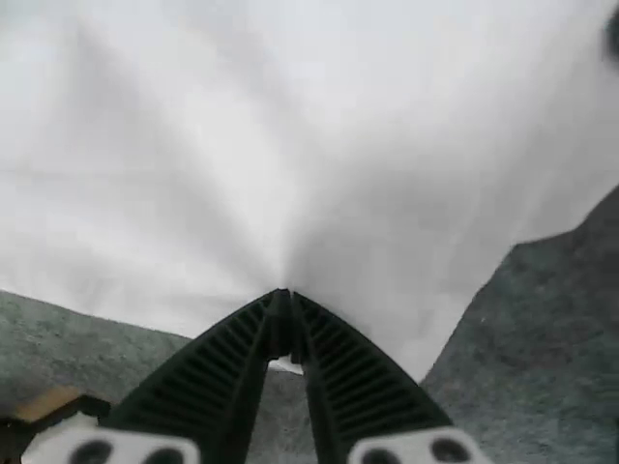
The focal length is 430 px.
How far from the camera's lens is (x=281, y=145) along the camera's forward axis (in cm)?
13.1

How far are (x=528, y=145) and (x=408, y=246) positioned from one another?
47 mm

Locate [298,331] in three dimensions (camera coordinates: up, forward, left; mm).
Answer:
(-27, 117, 5)

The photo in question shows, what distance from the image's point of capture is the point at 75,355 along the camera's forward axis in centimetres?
20.1

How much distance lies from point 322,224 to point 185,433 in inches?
3.06

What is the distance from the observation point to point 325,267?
14.4cm

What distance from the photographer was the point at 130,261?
164 mm

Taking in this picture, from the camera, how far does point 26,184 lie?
0.151 metres

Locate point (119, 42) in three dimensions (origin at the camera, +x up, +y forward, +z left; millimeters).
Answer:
(53, 121, 55)

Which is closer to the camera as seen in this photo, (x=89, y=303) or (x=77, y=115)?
(x=77, y=115)

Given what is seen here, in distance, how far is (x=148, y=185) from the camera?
14.5 centimetres

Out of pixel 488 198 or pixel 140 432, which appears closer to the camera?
pixel 140 432

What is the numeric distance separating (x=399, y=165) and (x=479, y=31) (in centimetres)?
4.0

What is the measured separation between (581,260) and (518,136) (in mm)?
49

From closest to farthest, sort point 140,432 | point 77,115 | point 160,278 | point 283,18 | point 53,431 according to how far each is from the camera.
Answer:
point 140,432 → point 283,18 → point 77,115 → point 160,278 → point 53,431

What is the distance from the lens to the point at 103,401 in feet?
0.733

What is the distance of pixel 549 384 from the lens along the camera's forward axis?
0.171 m

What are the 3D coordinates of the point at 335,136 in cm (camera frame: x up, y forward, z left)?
(2.8, 12.8, -0.5)

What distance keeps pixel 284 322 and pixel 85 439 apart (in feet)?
0.186

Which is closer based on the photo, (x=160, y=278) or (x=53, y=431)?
(x=160, y=278)

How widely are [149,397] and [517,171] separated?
112 mm

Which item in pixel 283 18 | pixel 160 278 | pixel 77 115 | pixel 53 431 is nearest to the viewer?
pixel 283 18

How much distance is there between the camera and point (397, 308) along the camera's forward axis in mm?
151
